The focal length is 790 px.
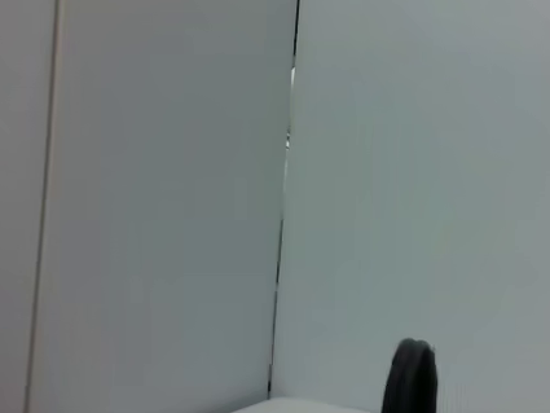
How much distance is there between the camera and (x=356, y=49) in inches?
36.40

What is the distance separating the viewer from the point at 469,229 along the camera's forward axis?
0.86 m

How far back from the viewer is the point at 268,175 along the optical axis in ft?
3.03

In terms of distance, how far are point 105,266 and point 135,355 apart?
0.327ft

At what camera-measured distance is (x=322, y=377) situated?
94.6 centimetres

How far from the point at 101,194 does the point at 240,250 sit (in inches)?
9.68

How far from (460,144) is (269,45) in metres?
0.24

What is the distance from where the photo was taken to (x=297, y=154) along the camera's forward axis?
960 millimetres

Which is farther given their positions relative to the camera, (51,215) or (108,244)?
(108,244)

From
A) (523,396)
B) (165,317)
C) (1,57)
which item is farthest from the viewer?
(523,396)

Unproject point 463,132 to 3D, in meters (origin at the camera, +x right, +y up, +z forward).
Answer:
(0.205, 0.080, 0.863)

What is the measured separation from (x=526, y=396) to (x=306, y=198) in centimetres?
32.8

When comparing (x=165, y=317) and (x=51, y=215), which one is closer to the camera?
(x=51, y=215)

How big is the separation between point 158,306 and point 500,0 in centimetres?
48.0

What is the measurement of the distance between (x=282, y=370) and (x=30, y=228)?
1.503 feet

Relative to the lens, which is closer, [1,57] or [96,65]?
[1,57]

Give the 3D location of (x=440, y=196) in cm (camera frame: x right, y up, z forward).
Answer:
(18.3, 1.1, 87.5)

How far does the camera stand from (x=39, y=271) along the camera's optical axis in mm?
611

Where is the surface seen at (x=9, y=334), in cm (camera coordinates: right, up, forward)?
(-19.9, -9.6, 59.1)

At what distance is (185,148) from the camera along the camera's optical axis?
2.521ft

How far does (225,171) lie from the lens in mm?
838

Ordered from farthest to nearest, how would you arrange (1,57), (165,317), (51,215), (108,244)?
(165,317) > (108,244) > (51,215) > (1,57)

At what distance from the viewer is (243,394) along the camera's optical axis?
2.996 feet
